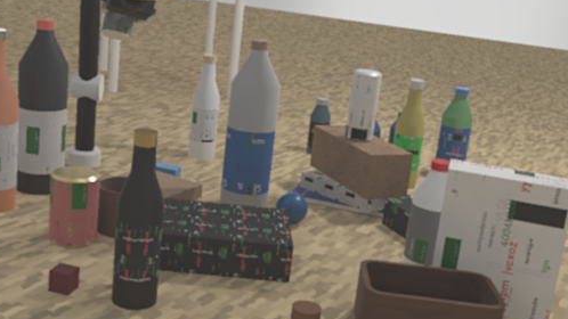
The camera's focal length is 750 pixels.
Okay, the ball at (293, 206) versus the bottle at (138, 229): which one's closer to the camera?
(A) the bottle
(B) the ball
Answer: A
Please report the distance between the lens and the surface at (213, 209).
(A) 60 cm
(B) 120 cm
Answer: B
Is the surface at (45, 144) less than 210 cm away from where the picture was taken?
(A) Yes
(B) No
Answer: A
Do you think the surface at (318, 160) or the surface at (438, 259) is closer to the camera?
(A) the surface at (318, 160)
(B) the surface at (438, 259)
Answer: B
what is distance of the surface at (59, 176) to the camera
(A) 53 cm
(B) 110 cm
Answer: B
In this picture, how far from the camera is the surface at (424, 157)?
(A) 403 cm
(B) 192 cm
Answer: B
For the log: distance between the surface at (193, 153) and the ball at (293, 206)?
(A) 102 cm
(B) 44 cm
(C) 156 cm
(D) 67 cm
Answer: B
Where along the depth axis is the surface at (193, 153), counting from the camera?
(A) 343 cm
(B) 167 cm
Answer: B
